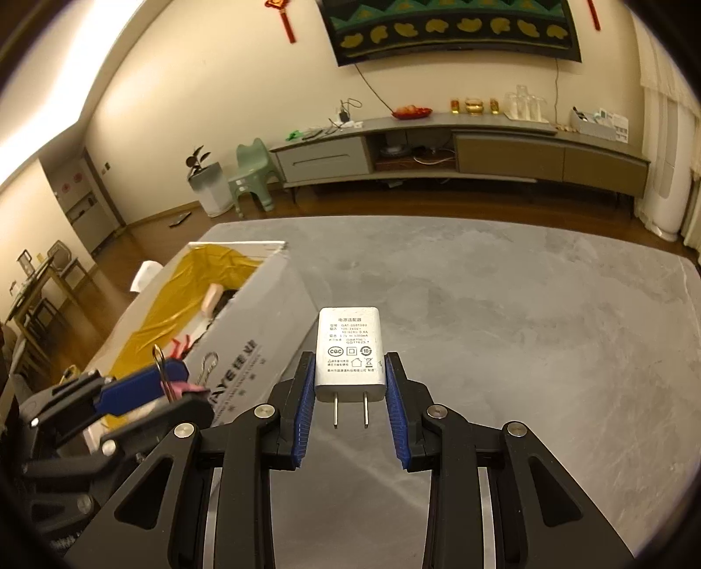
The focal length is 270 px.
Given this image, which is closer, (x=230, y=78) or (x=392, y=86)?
(x=392, y=86)

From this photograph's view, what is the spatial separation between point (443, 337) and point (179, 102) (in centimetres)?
288.7

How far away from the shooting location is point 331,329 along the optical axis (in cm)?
12.3

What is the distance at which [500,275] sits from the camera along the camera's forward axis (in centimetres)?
32.7

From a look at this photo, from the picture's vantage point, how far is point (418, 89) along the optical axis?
1.238 metres

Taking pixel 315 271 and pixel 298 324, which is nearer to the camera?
pixel 298 324

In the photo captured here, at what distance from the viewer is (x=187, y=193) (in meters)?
2.626

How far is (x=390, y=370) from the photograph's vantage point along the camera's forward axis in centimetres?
10.5

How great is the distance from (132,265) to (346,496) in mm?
3129

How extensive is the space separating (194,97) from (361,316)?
2.690 meters

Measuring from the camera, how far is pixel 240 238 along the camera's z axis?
61.9cm

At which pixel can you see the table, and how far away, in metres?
[526, 307], 0.280 metres

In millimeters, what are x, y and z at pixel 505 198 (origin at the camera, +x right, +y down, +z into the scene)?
(873, -504, 1238)

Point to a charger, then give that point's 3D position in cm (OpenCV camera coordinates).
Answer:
(351,352), at (0.2, 2.7, 11.4)

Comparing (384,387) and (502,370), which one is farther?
(502,370)

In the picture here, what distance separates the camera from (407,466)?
65mm

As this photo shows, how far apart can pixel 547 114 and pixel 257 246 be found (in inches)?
64.25

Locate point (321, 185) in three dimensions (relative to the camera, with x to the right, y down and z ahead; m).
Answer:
(-0.191, -0.798, 1.963)

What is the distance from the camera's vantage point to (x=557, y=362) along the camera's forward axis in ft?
0.715
